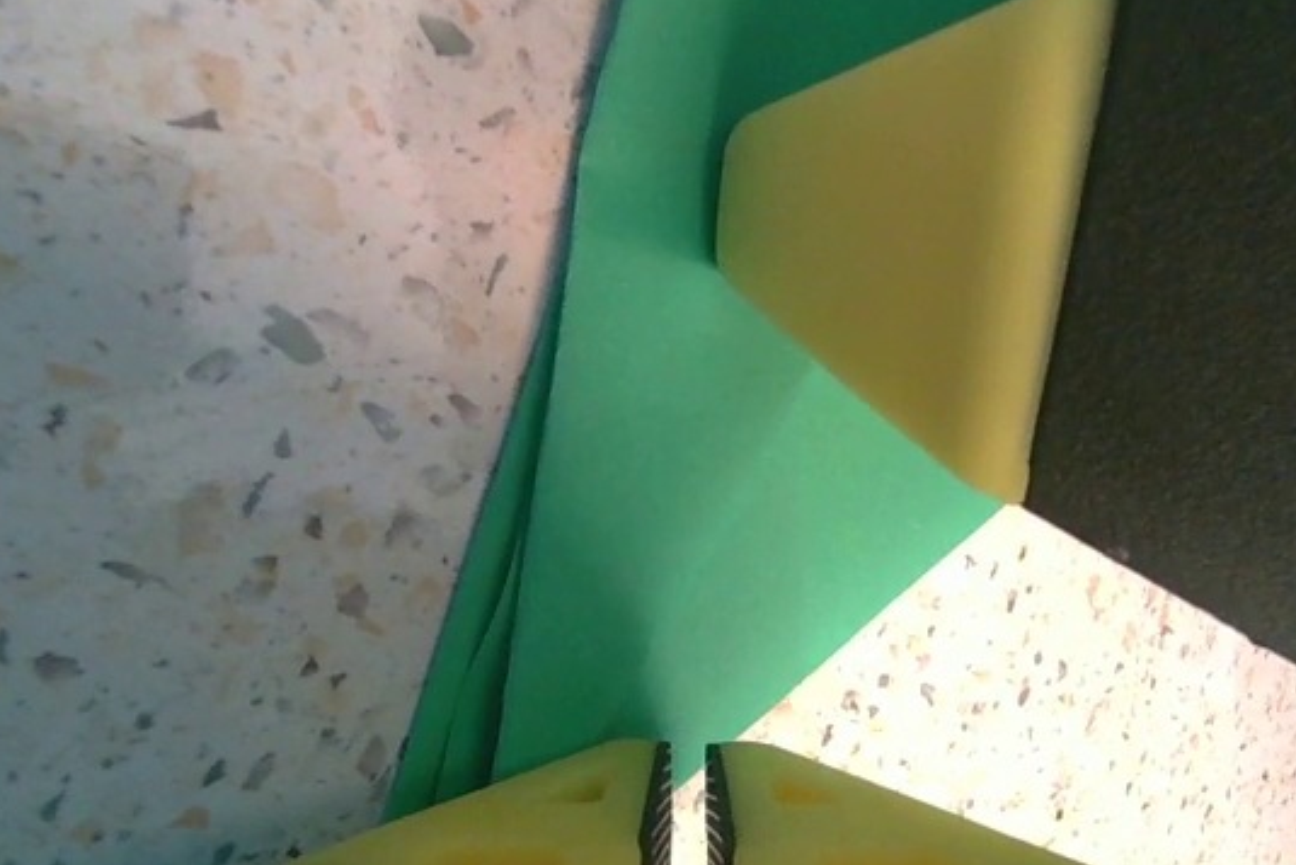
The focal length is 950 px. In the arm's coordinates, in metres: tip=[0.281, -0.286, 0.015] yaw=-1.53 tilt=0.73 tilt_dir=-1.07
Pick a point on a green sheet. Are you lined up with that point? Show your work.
Green sheet: at (706, 514)
Where the gripper would land if it went straight down: (654, 763)
Error right in the image ~ 0.006 m
Error up in the image ~ 0.026 m
Image right, in the arm's axes = (cos(yaw), sin(yaw)) = (cos(-1.53), sin(-1.53)) = (0.041, -0.999)
Image up, in the arm's axes = (-sin(yaw), cos(yaw)) = (0.999, 0.041)
Move = error right * image right + error up * image up = 0.006 * (0.041, -0.999) + 0.026 * (0.999, 0.041) = (0.026, -0.005) m
Target = tip + move = (0.281, -0.286) + (0.026, -0.005) = (0.307, -0.291) m
Distance to move = sqrt(0.026**2 + (-0.005)**2) = 0.026 m
Lined up (within 0.02 m)? 0.026 >= 0.02, so no
